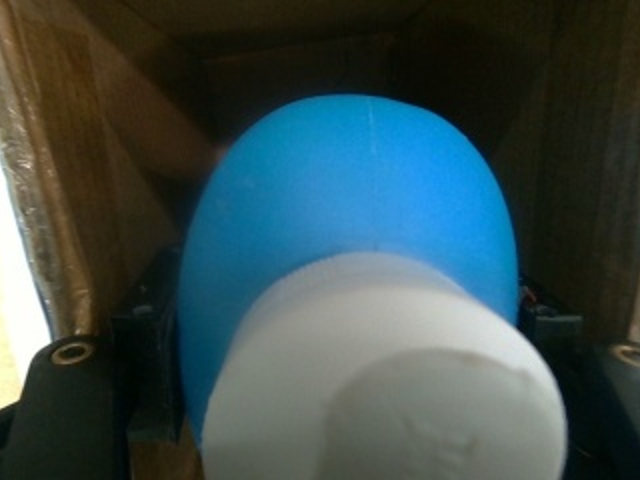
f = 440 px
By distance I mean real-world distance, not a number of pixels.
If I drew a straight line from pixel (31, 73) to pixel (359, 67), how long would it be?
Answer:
around 7.0 inches
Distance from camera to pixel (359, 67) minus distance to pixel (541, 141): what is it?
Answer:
around 5.0 inches
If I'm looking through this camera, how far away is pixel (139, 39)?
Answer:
around 3.9 inches
